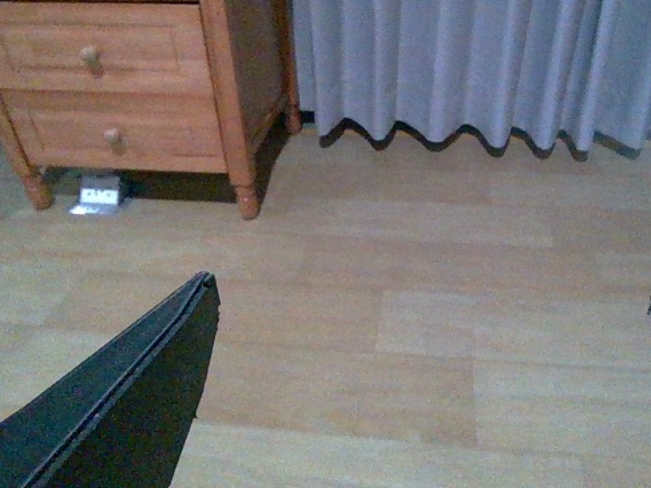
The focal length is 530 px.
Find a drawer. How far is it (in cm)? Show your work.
Pixel: (42, 46)
Opposite edges: (88, 91), (89, 2)
Size in the image = sqrt((89 - 88)^2 + (91 - 2)^2) = 89 px
Real size: about 14.3 cm
Depth = focal length * real size / size in the image = 530 * 14.3 / 89 = 85.2 cm
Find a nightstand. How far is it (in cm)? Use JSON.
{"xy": [127, 40], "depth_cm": 81.7}
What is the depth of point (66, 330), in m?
0.801
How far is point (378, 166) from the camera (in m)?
1.215
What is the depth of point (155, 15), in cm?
79.3
